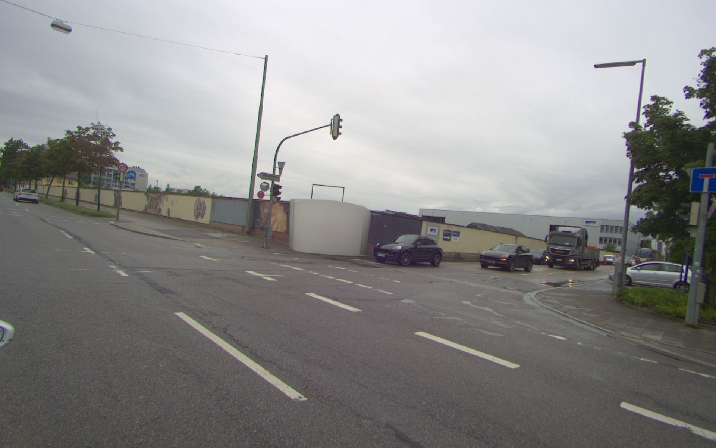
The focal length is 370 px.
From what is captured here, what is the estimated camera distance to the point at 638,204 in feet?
39.2

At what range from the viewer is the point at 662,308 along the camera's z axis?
10.5 m

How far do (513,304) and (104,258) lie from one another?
36.1ft

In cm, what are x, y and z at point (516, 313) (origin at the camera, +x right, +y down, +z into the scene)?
(382, 187, 897)

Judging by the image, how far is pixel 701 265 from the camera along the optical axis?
25.6 m

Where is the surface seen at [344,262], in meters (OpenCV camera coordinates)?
(-0.71, 1.28, 17.00)

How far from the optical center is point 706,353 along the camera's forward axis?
7.05m

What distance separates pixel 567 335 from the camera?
24.2 ft

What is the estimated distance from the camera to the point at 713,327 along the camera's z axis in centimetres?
921

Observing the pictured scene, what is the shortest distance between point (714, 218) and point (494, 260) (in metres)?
13.0

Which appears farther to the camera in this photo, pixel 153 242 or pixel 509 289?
pixel 153 242

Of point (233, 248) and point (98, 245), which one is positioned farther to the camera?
point (233, 248)

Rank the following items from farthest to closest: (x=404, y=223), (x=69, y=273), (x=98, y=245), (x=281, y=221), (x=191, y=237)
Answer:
(x=404, y=223)
(x=281, y=221)
(x=191, y=237)
(x=98, y=245)
(x=69, y=273)

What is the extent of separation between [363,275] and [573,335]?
682cm

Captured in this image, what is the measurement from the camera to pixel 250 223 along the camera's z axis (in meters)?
24.0

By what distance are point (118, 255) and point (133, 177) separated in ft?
61.0

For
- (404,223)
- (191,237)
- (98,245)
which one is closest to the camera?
(98,245)

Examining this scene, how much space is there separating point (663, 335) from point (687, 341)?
43 cm

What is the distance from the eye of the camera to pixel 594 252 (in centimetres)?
3570

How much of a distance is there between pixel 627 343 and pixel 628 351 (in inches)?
33.4

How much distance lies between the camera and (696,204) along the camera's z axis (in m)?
11.4

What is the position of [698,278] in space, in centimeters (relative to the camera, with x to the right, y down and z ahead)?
(1811, 230, 1966)

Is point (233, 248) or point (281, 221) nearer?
point (233, 248)
